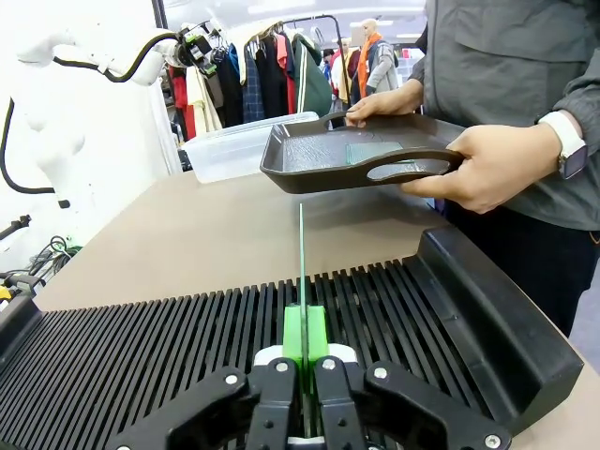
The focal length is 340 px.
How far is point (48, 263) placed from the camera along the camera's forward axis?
0.780m

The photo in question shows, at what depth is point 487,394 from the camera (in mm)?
148

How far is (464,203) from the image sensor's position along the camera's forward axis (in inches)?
11.89

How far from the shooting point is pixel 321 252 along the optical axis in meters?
0.356

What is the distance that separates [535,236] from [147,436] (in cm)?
48.4

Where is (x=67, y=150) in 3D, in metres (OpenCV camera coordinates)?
(-0.655, -0.234, 0.772)

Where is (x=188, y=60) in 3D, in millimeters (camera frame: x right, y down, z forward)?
(-289, -449, 766)

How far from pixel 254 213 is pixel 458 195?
0.312 m

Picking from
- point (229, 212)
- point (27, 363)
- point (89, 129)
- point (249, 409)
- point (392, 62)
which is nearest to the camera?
point (249, 409)

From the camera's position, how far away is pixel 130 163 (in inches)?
71.70

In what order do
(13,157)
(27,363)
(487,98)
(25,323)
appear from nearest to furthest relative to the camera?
(27,363) < (25,323) < (487,98) < (13,157)

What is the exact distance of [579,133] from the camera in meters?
0.241

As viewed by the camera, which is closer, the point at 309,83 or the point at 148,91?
the point at 309,83

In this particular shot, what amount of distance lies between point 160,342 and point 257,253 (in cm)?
16.9

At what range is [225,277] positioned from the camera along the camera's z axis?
0.342 m

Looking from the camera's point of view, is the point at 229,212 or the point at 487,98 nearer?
the point at 487,98

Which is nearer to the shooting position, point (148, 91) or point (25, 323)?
point (25, 323)

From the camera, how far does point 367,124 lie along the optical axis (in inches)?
24.94

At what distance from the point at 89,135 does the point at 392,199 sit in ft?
6.445

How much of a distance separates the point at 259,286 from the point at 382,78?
3217 millimetres

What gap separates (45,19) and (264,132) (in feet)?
2.487

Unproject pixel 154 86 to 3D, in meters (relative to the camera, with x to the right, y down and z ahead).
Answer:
(-0.983, -0.987, 1.983)

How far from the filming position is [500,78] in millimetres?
351
